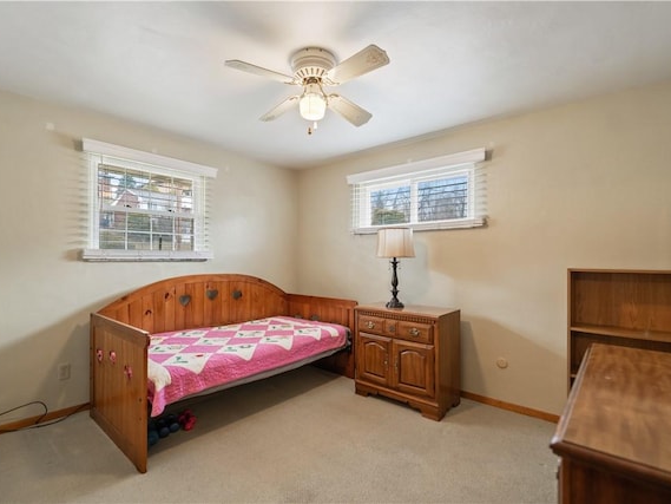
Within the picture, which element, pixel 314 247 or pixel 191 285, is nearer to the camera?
pixel 191 285

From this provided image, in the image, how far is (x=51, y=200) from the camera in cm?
250

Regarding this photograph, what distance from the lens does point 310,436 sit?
7.69ft

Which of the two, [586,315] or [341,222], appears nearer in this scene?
[586,315]

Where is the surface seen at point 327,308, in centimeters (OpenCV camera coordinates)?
(-10, 62, 374)

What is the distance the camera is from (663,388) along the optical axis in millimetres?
1283

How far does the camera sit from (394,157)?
3.56 m

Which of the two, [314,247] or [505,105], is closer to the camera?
[505,105]

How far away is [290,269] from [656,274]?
337 cm

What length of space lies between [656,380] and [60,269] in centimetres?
356

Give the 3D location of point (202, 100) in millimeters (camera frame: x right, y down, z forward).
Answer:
(-993, -1118, 2492)

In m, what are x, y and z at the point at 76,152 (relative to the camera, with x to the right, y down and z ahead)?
(-2.05, -0.78, 2.61)

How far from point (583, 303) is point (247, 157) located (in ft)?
11.2

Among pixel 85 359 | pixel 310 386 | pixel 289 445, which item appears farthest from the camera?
pixel 310 386

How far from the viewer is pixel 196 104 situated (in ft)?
8.35

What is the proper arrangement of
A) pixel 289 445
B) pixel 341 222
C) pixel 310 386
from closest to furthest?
pixel 289 445 < pixel 310 386 < pixel 341 222

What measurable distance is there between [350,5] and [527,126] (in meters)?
1.91

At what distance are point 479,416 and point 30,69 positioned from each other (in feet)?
12.8

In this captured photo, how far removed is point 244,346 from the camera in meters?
2.70

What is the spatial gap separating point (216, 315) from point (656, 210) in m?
3.64

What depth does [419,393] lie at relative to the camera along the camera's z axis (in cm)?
271

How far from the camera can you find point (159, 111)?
2656 millimetres

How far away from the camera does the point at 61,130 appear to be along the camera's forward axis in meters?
2.54
